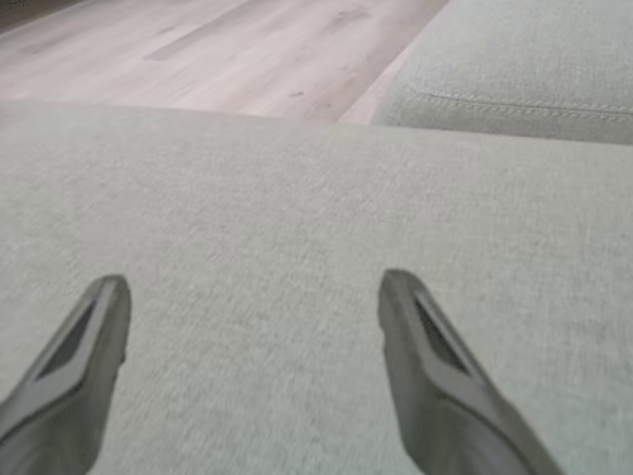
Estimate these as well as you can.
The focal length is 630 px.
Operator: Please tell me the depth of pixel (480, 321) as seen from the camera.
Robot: approx. 220 millimetres
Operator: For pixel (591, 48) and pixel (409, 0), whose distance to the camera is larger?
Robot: pixel (409, 0)
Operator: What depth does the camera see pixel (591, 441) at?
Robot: approx. 179 millimetres
